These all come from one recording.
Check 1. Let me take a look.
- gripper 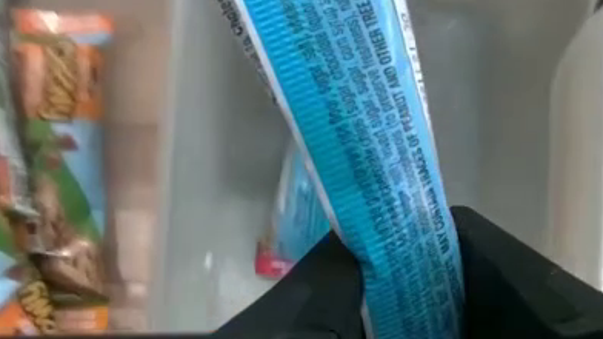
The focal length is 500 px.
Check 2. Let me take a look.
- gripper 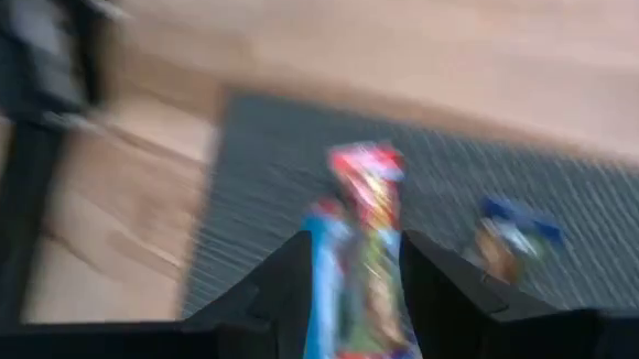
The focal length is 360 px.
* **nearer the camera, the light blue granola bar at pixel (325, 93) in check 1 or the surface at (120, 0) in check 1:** The light blue granola bar at pixel (325, 93) in check 1.
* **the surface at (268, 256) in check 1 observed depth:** 8.6 inches.
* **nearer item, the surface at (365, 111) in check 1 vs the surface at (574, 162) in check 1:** The surface at (365, 111) in check 1.
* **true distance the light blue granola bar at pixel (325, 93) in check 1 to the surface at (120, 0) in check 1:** 7.7 inches.
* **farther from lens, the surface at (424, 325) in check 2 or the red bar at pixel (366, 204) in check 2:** The red bar at pixel (366, 204) in check 2.
